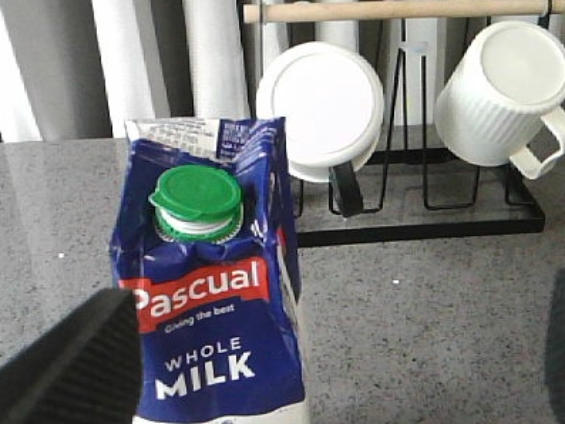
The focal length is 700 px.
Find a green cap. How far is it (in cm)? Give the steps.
Position in the image: (197, 204)
Edges: (150, 203), (242, 203)
Span in pixels = 242 - 150 = 92 px
True span ≈ 3.2 cm
Distance from the camera = focal length * true span / span in pixels = 700 * 3.2 / 92 = 24.3 cm
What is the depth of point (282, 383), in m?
0.27
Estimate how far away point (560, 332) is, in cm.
11.1
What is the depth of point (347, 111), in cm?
46.1
